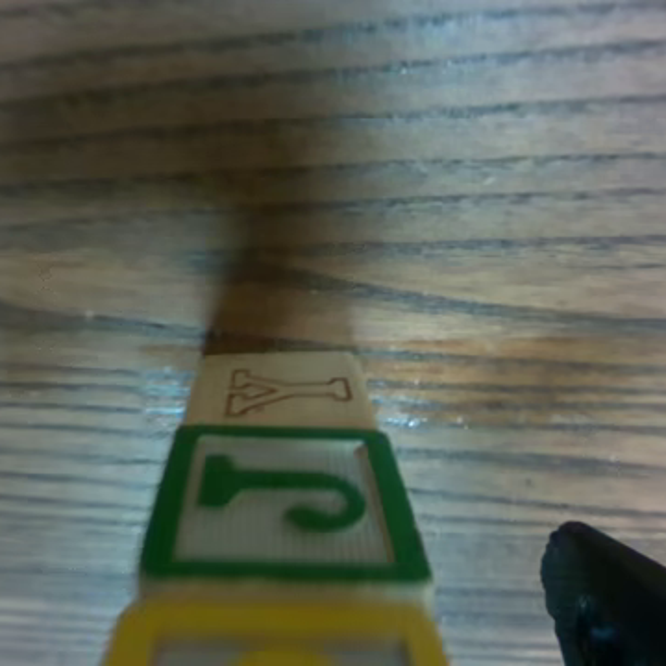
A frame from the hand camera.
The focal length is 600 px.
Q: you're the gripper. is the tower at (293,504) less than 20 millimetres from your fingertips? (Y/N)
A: N
